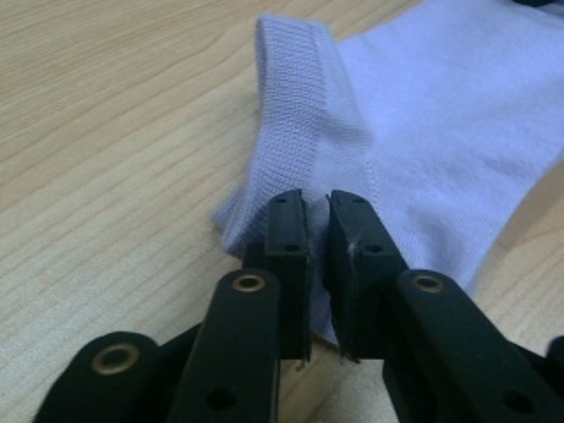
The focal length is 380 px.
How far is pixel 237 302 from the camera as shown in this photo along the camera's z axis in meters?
0.065

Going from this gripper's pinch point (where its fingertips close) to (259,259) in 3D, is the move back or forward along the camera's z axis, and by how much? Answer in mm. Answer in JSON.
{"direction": "back", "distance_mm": 31}

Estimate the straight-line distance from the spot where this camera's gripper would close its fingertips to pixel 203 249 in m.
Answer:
0.033

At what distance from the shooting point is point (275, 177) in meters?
0.101

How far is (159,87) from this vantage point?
5.60 inches

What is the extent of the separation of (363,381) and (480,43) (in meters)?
0.134

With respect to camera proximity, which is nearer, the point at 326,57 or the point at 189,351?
the point at 189,351

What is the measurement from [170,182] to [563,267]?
0.419 feet

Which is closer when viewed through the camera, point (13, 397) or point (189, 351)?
point (189, 351)

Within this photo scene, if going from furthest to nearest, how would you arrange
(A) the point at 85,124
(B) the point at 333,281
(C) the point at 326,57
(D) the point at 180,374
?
(A) the point at 85,124
(C) the point at 326,57
(B) the point at 333,281
(D) the point at 180,374

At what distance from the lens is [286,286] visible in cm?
7.6

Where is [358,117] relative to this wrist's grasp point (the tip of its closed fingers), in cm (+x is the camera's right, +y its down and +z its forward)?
(1.4, -3.6, 0.2)

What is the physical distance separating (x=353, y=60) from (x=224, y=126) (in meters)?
0.053

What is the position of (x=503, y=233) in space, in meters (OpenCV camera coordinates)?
(0.067, 0.007, 0.116)

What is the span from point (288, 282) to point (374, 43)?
115 mm

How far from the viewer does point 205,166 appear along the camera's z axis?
0.128m

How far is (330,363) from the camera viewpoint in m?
0.102

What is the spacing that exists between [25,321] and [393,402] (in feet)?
0.315

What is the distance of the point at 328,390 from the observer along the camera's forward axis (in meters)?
0.099

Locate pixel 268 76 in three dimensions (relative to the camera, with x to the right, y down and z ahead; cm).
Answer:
(-0.4, -3.6, 10.3)

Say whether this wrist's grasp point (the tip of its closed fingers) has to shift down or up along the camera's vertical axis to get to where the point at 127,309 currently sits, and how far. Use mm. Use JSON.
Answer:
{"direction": "down", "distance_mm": 20}

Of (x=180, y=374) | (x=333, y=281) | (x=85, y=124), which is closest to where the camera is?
(x=180, y=374)

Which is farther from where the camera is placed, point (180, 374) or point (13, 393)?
point (13, 393)

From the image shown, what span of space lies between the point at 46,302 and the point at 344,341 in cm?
8.2

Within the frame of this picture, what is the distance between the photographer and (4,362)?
98 mm

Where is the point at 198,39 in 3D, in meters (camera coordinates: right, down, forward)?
(-0.034, -0.070, 0.154)

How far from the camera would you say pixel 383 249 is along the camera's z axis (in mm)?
76
